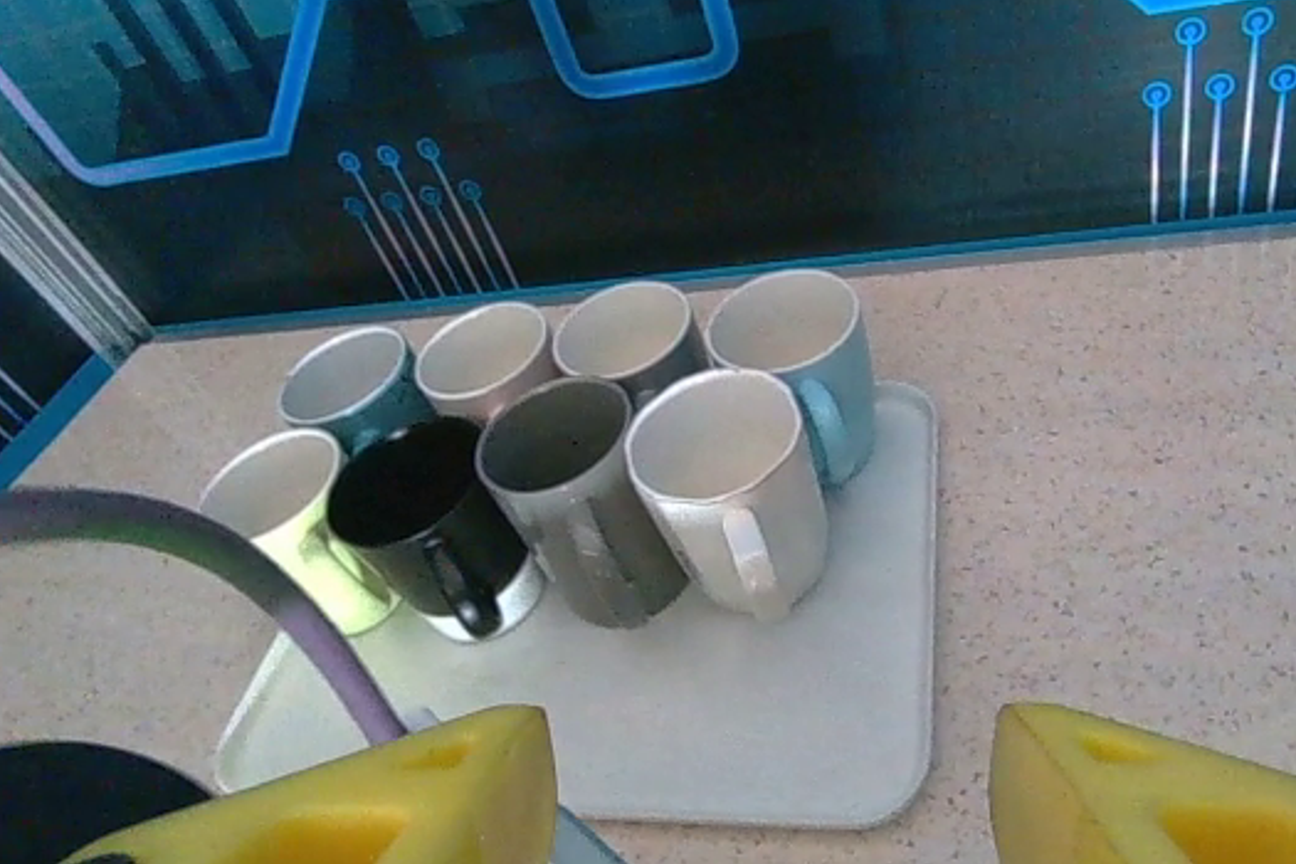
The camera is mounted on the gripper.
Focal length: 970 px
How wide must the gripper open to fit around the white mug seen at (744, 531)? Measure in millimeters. I'd put it at 77 millimeters.
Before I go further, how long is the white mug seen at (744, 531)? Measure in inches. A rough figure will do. I make the white mug seen at (744, 531) about 5 inches.
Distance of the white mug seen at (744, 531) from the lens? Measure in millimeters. Looks like 415 millimeters.
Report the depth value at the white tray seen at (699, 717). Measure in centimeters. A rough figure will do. It's about 47 centimeters away.
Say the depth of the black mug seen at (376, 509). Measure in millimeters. Its depth is about 511 millimeters.
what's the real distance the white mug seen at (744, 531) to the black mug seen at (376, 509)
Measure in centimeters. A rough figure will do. Around 22 centimeters, point to point.
